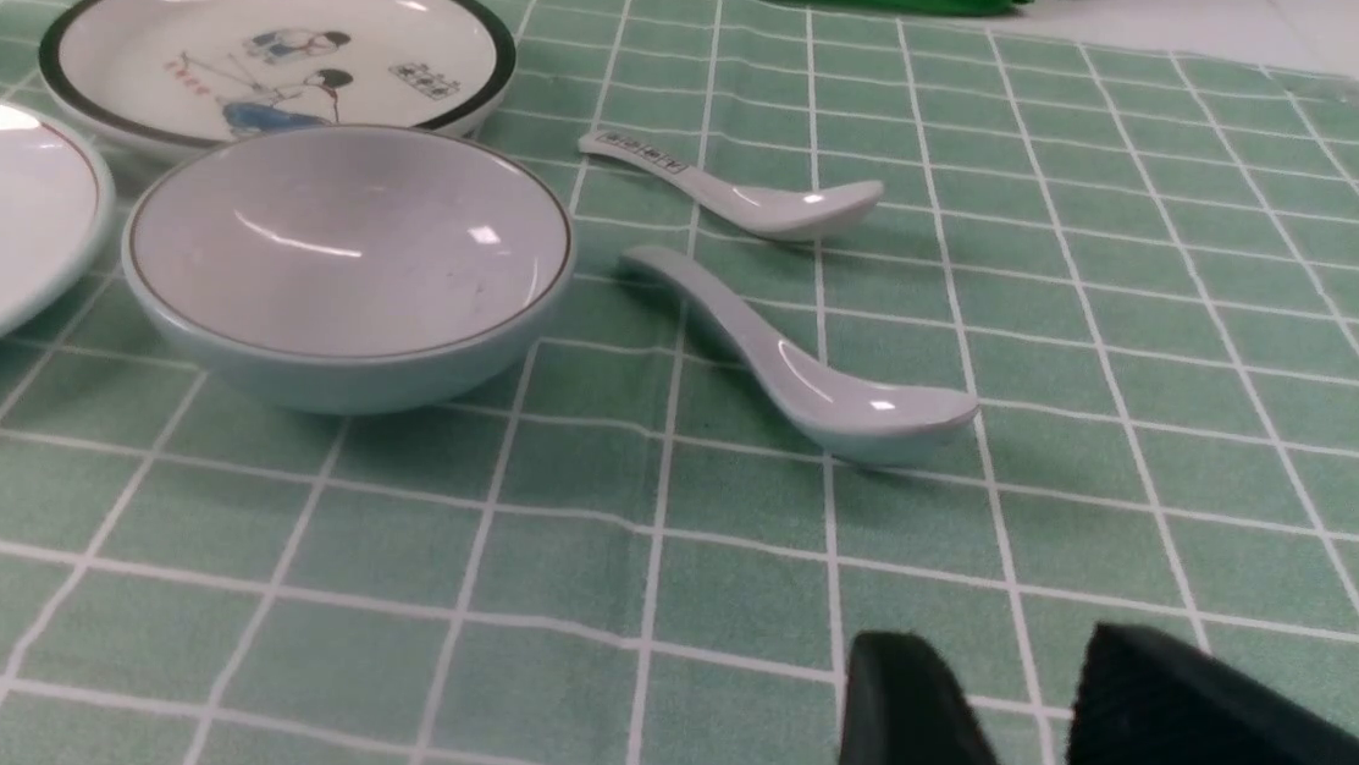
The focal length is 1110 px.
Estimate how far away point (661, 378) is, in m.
0.359
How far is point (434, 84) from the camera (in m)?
0.483
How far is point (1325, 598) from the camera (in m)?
0.311
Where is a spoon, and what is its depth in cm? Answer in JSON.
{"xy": [878, 423], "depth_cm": 32.2}
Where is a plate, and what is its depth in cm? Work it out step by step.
Position in the image: (216, 53)
Edge pixels: (43, 74), (509, 32)
Apparent size = √((509 − 43)² + (74 − 32)²) = 468 px
Real size ≈ 18.8 cm
Distance = focal length × real size ÷ apparent size = 1110 × 18.8 ÷ 468 = 44.6 cm
